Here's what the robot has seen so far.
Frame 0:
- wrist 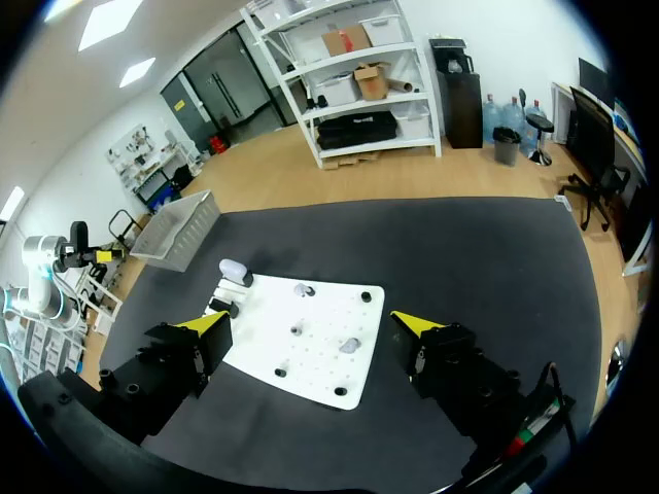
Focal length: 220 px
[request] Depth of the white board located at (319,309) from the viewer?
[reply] 0.28 meters
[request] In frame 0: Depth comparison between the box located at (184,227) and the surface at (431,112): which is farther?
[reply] The surface at (431,112)
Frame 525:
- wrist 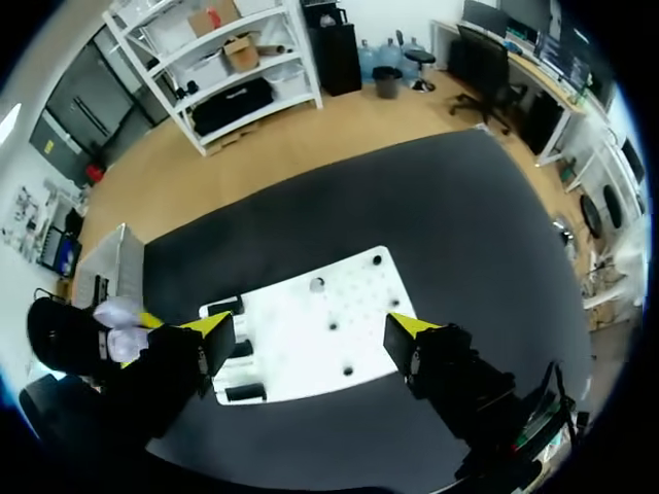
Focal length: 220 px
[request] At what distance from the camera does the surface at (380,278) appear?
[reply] 0.27 meters
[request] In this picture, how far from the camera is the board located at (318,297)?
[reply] 0.28 meters
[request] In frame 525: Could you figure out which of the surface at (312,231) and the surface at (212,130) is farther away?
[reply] The surface at (212,130)
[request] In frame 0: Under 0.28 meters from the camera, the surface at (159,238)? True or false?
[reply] False
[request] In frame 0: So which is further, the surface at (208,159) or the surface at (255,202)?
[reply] The surface at (208,159)
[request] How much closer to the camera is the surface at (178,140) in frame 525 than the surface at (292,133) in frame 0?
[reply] 1.20 meters
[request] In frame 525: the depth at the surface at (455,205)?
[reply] 0.29 meters
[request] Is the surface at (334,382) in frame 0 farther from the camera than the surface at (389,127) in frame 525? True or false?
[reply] False
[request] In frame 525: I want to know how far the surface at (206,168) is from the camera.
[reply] 1.65 meters
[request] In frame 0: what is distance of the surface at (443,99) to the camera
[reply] 1.43 meters
